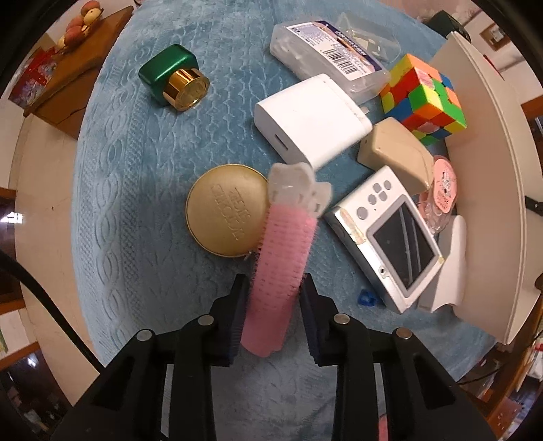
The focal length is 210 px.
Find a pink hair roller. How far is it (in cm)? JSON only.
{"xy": [283, 261], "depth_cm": 10.3}
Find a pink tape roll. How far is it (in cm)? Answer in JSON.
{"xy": [443, 188], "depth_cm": 12.6}
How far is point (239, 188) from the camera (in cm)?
10.7
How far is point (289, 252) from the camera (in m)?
0.103
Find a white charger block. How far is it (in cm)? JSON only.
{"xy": [310, 117], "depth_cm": 10.2}
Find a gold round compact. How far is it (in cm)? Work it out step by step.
Position in the image: (226, 210)
Endpoints: (217, 255), (234, 163)
Span in the image = sqrt((234 - 217)**2 + (255 - 163)**2) = 94 px
Physical span ~ 5.0 cm
Distance from the camera = focal length * physical span / span in the image = 210 * 5.0 / 94 = 11.2 cm
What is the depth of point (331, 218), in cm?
11.8
